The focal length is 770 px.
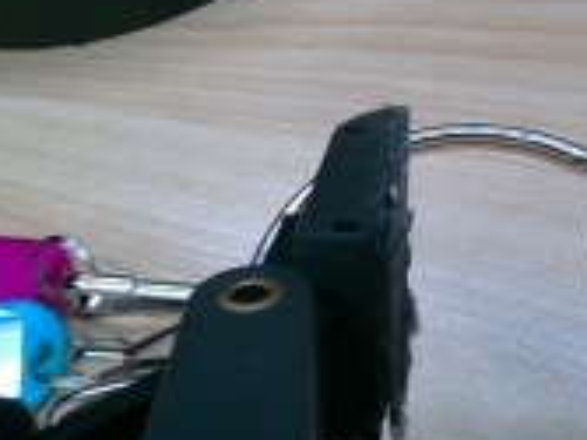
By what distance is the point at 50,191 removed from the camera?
181 mm

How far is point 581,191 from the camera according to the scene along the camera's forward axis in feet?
0.488

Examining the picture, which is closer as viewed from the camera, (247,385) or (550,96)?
(247,385)

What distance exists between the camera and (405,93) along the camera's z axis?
0.175 meters

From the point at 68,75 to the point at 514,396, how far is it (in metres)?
0.137

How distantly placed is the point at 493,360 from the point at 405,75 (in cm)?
7.5

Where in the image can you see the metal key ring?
(493, 139)

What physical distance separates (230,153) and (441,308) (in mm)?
62

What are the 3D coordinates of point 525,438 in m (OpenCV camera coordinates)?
(0.039, 0.036, 0.125)

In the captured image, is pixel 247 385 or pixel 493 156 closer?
pixel 247 385

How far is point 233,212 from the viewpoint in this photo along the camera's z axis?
0.545 ft

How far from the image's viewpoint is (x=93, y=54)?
20.7 cm

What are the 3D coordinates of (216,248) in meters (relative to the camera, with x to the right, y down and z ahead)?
(-0.015, 0.005, 0.162)

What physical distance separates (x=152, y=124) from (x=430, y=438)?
9.9 centimetres

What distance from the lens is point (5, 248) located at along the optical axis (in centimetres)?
16.7

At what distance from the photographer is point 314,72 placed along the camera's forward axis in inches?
7.29

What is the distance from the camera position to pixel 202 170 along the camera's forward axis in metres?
0.175
